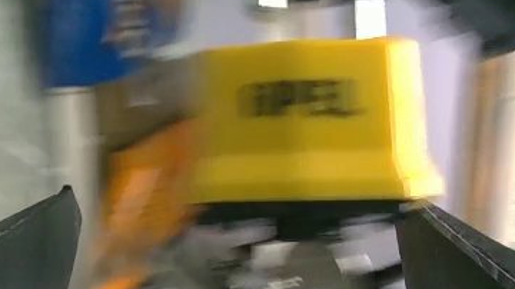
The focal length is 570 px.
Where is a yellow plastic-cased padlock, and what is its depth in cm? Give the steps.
Location: (306, 119)
Endpoints: (315, 40), (317, 200)
Apparent size = √((317 - 315)² + (200 - 40)²) = 160 px
Actual size ≈ 3.1 cm
Distance from the camera = focal length × actual size / apparent size = 570 × 3.1 / 160 = 11.0 cm
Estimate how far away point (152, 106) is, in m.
0.647
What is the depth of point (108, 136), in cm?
57.3
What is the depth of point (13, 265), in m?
0.112
